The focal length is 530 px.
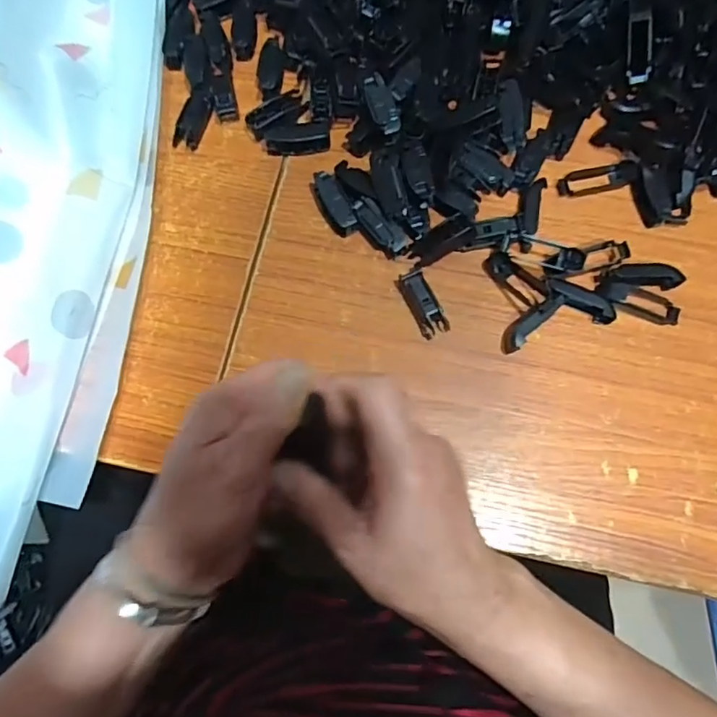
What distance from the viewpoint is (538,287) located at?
369 millimetres

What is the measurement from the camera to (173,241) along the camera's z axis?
394 millimetres

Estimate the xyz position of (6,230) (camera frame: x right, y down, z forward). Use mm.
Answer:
(-254, -93, 386)

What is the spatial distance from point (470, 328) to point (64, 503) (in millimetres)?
301

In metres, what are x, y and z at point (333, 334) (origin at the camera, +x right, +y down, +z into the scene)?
(-0.017, -0.017, 0.374)

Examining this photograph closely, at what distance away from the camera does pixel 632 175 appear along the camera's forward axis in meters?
0.390

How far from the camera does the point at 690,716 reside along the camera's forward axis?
0.254 meters

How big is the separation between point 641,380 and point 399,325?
6.62 inches

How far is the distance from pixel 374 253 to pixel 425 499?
20.3 centimetres

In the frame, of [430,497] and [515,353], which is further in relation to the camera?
[515,353]

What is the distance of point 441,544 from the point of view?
247 mm

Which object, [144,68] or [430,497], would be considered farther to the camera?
[144,68]

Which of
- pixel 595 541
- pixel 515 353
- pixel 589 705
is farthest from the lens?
pixel 515 353

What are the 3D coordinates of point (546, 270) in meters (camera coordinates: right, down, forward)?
(0.134, -0.063, 0.382)

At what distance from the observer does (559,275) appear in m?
0.375

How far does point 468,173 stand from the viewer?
39.0 cm

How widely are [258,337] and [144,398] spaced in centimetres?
8.7

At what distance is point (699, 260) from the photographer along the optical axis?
1.255ft

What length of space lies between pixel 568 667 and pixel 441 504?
0.303ft

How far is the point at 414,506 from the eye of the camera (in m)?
0.244

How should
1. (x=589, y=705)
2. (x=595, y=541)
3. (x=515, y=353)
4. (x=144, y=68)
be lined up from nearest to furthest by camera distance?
(x=589, y=705)
(x=595, y=541)
(x=515, y=353)
(x=144, y=68)

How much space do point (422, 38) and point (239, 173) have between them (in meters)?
0.170

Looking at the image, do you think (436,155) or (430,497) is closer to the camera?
(430,497)
